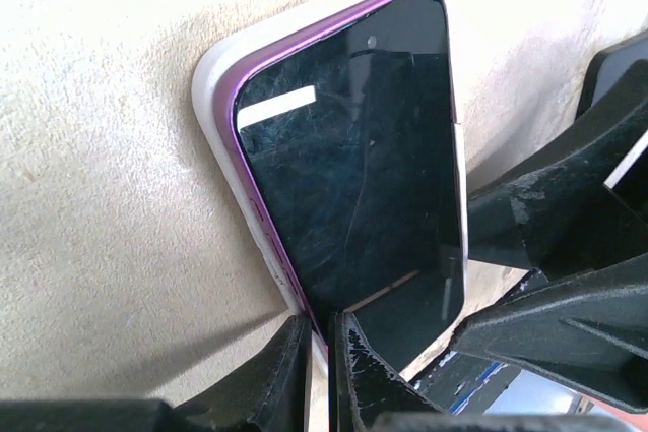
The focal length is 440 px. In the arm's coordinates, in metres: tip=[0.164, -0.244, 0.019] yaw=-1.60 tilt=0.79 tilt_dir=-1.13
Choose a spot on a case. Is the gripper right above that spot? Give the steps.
Case: at (217, 102)
Going straight down, the gripper lands at: (295, 301)
Gap right in the image ~ -0.027 m
Gap up in the image ~ 0.074 m
Image right, in the arm's axes = (cos(yaw), sin(yaw)) = (cos(-1.60), sin(-1.60)) = (-0.029, -1.000)
Image up, in the arm's axes = (-sin(yaw), cos(yaw)) = (1.000, -0.029)
Move = gap right * image right + gap up * image up = -0.027 * (-0.029, -1.000) + 0.074 * (1.000, -0.029) = (0.075, 0.025) m
Target = tip + move = (0.164, -0.244) + (0.075, 0.025) = (0.239, -0.219) m
Length of the move = sqrt(0.075**2 + 0.025**2) = 0.079 m
Lined up (within 0.02 m)? 0.079 >= 0.02, so no
